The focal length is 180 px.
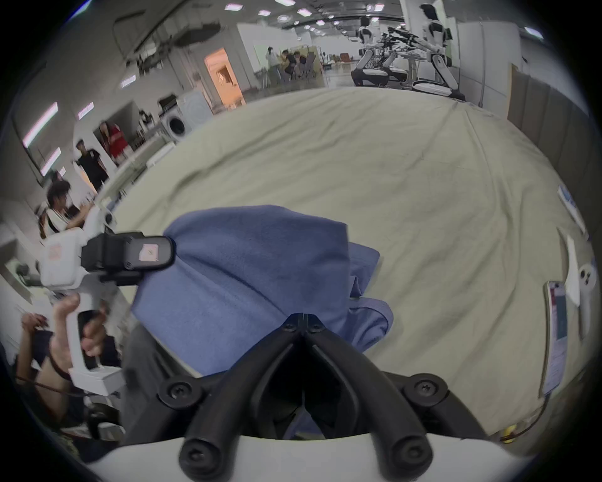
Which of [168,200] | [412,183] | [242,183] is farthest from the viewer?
[168,200]

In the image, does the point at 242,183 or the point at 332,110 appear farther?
the point at 332,110

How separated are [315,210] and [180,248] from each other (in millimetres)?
165

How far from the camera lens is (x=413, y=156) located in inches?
9.37

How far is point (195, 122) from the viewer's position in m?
1.987

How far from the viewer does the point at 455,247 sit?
0.467ft

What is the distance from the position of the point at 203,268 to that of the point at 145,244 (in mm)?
86

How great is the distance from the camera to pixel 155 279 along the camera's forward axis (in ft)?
0.511

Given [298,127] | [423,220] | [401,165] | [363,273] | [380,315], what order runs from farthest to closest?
[298,127] > [401,165] > [423,220] > [363,273] > [380,315]

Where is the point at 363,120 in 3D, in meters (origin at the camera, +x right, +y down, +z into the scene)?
(0.152, -0.294, 0.352)

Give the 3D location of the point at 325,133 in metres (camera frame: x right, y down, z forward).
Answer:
(0.053, -0.230, 0.336)

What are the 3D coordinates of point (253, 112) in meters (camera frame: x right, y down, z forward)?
(-0.213, -0.581, 0.651)

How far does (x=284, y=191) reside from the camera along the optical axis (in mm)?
248

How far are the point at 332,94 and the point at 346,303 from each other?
82.1 cm

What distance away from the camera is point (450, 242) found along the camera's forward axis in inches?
5.80

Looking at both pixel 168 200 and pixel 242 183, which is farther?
pixel 168 200

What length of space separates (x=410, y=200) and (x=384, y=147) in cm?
13.9

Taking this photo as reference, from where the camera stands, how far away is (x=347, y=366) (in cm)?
6.0

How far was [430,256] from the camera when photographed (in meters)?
0.147

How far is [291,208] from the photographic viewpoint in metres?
0.224

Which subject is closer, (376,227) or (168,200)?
(376,227)

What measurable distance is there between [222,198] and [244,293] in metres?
0.202

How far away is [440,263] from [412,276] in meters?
0.036
